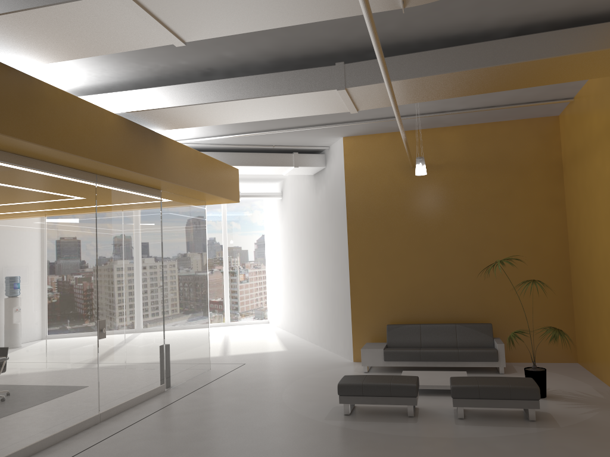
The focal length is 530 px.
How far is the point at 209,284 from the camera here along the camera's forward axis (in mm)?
17711

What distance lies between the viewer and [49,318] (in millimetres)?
6133

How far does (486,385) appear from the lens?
6345 mm

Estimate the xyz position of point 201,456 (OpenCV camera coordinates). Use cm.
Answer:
(-108, 238, 551)

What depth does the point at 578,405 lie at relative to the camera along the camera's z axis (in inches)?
267

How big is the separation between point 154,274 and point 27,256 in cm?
271

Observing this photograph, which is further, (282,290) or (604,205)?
(282,290)

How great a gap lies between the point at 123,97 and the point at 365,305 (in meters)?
5.92

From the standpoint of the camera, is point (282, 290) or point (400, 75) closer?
point (400, 75)

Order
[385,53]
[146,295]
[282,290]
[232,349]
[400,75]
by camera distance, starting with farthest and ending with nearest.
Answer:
[282,290] > [232,349] > [146,295] > [385,53] > [400,75]

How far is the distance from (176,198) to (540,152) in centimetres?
669

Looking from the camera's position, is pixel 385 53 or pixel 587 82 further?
pixel 587 82

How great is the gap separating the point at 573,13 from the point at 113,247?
638 centimetres

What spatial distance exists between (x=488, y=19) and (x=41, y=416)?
659 centimetres

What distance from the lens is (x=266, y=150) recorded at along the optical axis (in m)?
11.7

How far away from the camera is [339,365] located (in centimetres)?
1009

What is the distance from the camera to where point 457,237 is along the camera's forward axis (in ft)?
33.0

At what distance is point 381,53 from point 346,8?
478mm

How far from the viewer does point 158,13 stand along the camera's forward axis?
445 cm

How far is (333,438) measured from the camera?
232 inches

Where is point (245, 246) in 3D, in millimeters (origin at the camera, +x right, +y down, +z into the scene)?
(-2036, 604, 18142)

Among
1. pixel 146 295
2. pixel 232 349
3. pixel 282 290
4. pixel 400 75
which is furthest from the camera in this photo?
pixel 282 290

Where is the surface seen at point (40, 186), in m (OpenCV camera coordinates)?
(-3.06, -0.49, 6.12)
